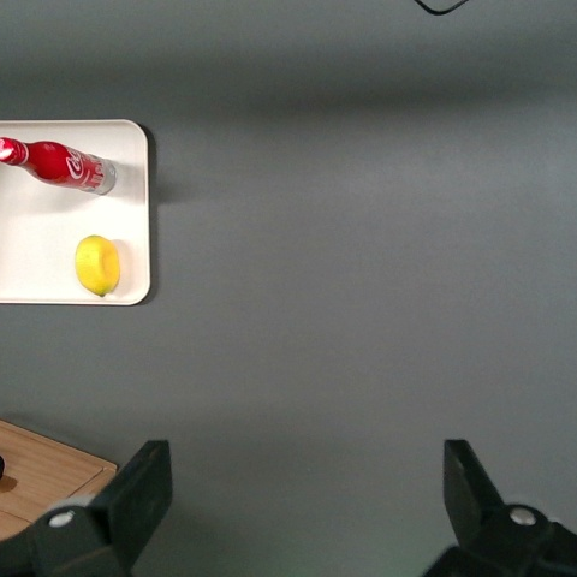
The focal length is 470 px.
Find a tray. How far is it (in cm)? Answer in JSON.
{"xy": [25, 227], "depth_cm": 68.0}
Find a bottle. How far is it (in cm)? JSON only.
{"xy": [54, 162], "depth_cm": 54.9}
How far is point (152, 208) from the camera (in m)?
0.670
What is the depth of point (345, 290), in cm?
66.3
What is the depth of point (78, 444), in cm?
69.3
